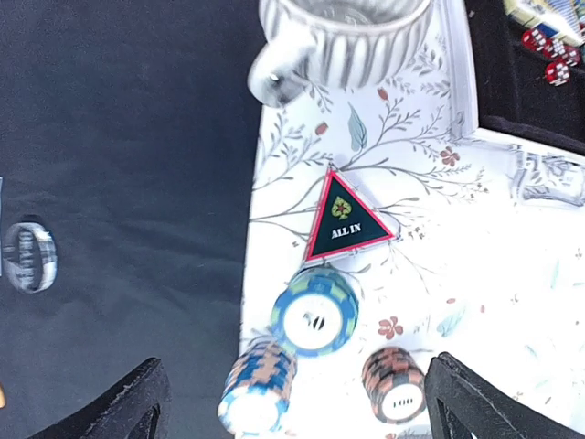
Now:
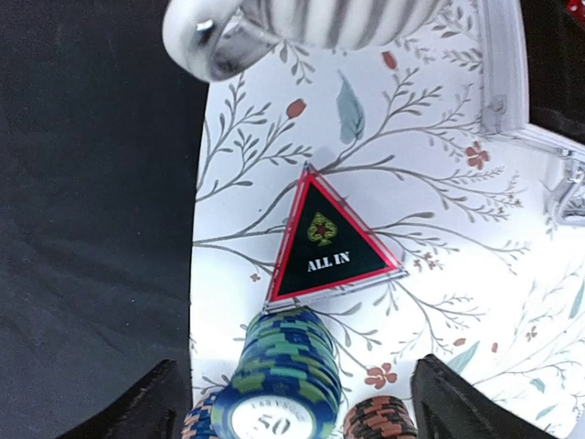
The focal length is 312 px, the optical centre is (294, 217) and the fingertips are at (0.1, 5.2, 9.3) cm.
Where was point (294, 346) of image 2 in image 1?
[326, 273]
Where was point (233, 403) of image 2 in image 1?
[288, 303]
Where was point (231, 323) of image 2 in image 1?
[277, 279]
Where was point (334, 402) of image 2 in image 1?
[354, 305]
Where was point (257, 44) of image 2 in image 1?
[297, 86]
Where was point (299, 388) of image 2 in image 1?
[331, 288]
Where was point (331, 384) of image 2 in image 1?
[351, 293]
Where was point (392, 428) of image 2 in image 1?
[401, 365]
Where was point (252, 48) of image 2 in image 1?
[295, 89]
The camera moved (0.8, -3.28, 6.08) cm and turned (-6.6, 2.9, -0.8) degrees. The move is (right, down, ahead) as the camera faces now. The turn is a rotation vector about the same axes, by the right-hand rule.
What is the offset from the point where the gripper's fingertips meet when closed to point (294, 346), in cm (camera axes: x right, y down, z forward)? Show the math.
In image 1: (326, 273)
Lens distortion: small
Without the rotation = (326, 273) rotated by (6.6, -2.9, 0.8) degrees = (309, 237)
Parallax in y = 237 − 346 = -109 px
Pixels from centre = 237 − 217 = 20 px
Depth = (focal length × move down − pixels from centre × move ahead) ÷ parallax = (312 × (-3.28) − 20 × 6.08) ÷ (-109) = (-1023.36 − 121.6) ÷ (-109) = -1144.96 ÷ (-109) = 10.5 cm
Right of the camera ≈ 0.0 cm
Down from the camera ≈ 4.6 cm
From the fingertips = (right, down, depth) − fingertips = (0.0, 4.6, 10.5) − (0.1, 5.2, 9.3) = (-0.1, -0.6, 1.2) cm
Between the fingers? maybe
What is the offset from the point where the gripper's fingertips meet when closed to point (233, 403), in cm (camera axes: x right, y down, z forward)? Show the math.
In image 1: (288, 303)
Lens distortion: too large to triangulate
Depth ≈ 8.1 cm
Right of the camera ≈ -1.8 cm
Down from the camera ≈ 5.6 cm
From the fingertips = (right, down, depth) − fingertips = (-1.8, 5.6, 8.1) − (0.1, 5.2, 9.3) = (-1.9, 0.4, -1.2) cm
Between the fingers? yes
